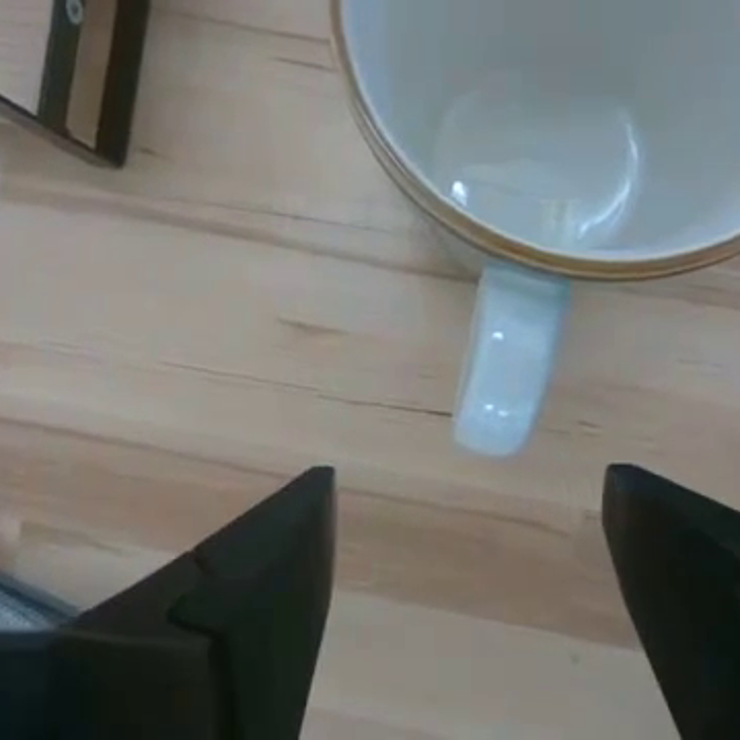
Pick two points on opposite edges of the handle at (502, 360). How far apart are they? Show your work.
True span ≈ 1.7 cm
Opposite edges: (468, 353), (552, 372)
Span in the image = √((552 − 468)² + (372 − 353)²) = 86 px
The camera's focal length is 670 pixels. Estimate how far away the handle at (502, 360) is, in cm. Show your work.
Distance from the camera = focal length × true span ÷ span in the image = 670 × 1.7 ÷ 86 = 13.2 cm
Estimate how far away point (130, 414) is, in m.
0.234
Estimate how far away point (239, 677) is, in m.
0.063
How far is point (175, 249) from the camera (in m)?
0.232
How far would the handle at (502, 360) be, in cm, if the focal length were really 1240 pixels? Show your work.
Distance from the camera = focal length × true span ÷ span in the image = 1240 × 1.7 ÷ 86 = 24.5 cm
